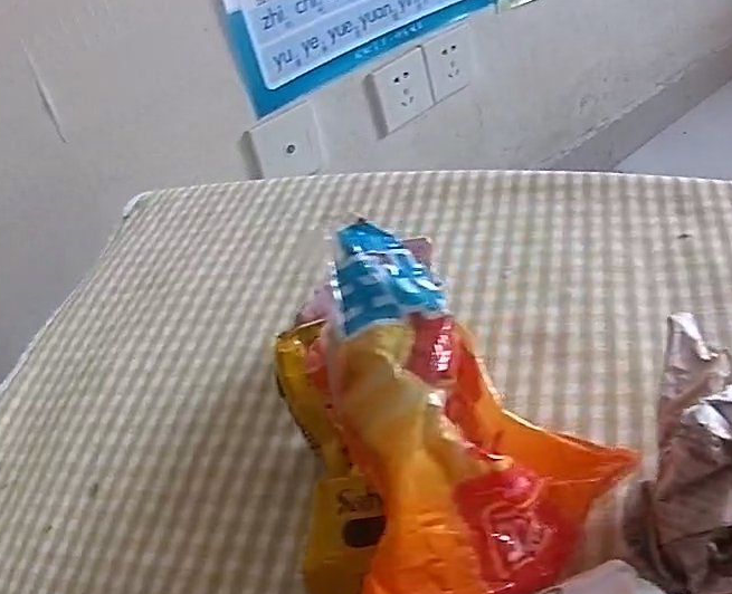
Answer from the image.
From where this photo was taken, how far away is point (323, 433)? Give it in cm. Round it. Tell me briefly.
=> Looking through the camera, point (323, 433) is about 25 cm away.
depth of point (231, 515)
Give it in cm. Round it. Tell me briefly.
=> Point (231, 515) sits 26 cm from the camera.
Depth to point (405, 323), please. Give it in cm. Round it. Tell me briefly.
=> In camera coordinates, point (405, 323) has a depth of 19 cm.
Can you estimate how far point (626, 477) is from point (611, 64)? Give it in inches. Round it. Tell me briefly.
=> A string stretched from point (611, 64) to point (626, 477) would measure 42 in.
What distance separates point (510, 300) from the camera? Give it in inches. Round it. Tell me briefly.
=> From the viewpoint of this photo, point (510, 300) is 13 in away.
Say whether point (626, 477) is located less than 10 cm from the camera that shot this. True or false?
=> false
